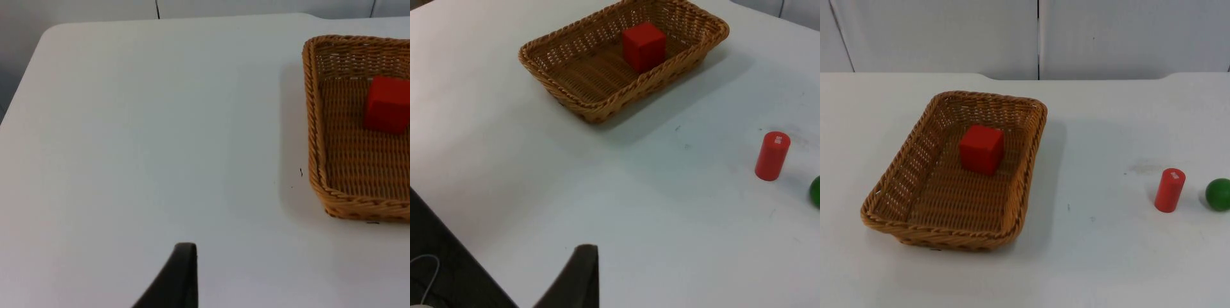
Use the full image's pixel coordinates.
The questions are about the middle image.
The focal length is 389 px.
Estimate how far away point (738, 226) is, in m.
0.44
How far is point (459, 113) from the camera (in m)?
0.60
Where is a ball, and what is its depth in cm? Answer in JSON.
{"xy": [816, 191], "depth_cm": 44.0}
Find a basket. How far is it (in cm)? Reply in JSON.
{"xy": [603, 110], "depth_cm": 51.4}
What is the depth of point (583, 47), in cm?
64.6
